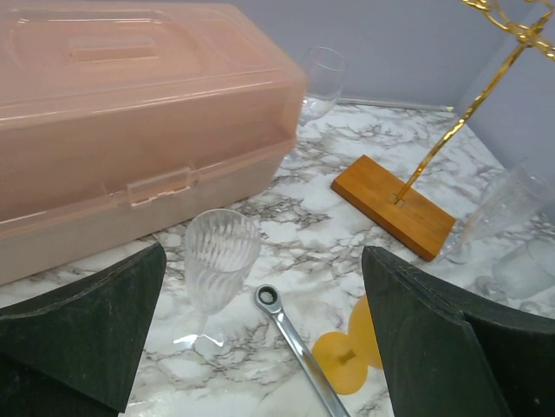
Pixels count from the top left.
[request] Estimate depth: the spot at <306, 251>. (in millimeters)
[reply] 513 millimeters
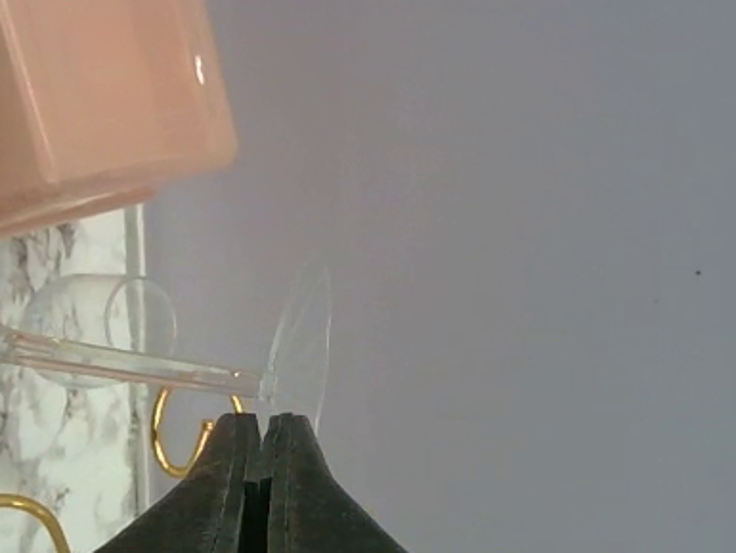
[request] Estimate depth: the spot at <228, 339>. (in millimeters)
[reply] 688 millimeters
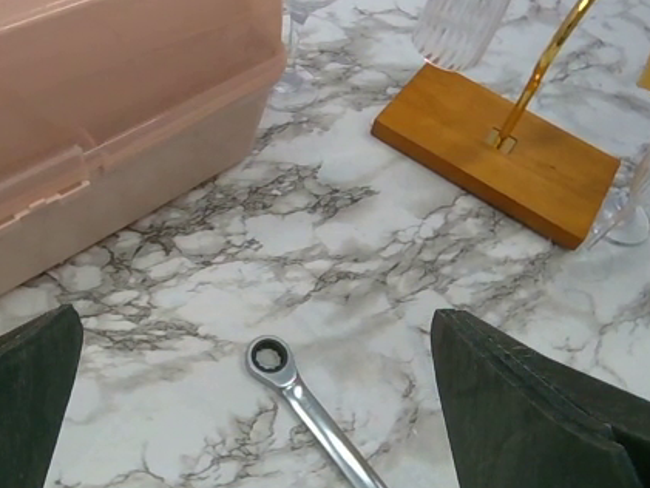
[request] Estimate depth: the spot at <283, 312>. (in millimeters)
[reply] 458 millimeters
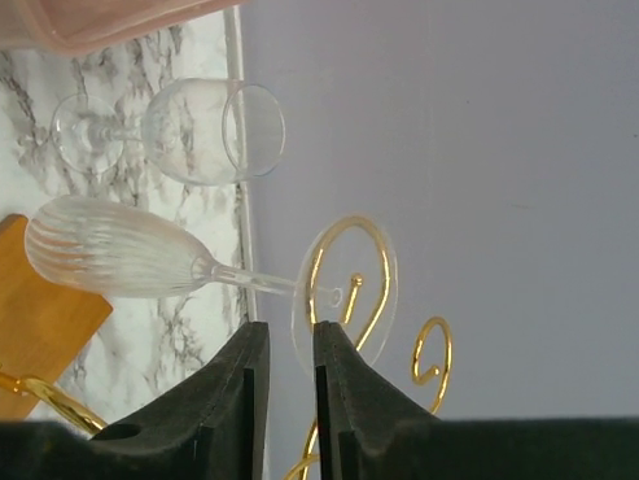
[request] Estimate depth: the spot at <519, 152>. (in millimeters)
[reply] 449 millimeters
